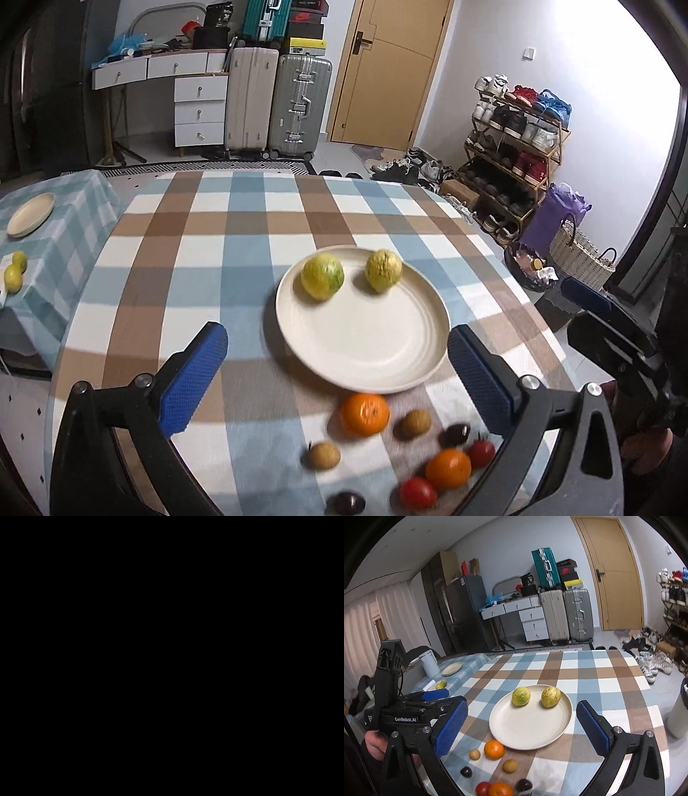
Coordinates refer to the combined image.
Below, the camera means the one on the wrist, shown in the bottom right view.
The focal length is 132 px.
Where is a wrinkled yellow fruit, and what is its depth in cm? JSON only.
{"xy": [550, 696], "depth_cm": 30.0}
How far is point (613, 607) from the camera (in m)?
1.77
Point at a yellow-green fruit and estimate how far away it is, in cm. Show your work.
Pixel: (521, 696)
Endpoints: (519, 706), (522, 686)
Size in pixels = sqrt((522 - 519)^2 + (706 - 686)^2) = 20 px
Real size ≈ 5.4 cm
Depth = focal length * real size / size in pixels = 132 * 5.4 / 20 = 35.6 cm
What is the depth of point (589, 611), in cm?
152.3
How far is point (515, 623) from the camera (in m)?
2.37
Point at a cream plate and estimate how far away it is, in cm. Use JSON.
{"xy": [529, 733], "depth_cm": 26.6}
